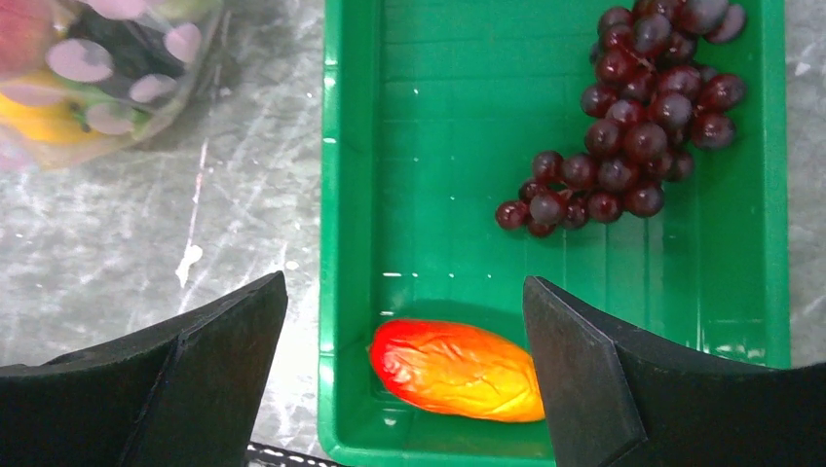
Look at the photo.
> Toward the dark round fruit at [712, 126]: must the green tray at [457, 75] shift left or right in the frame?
right
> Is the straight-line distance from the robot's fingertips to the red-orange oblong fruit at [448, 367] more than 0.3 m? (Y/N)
N.
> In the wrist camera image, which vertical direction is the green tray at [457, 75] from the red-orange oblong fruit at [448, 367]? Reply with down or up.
up
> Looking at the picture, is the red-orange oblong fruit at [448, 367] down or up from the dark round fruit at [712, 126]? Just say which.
down
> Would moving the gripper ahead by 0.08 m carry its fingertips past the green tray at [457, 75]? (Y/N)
N.
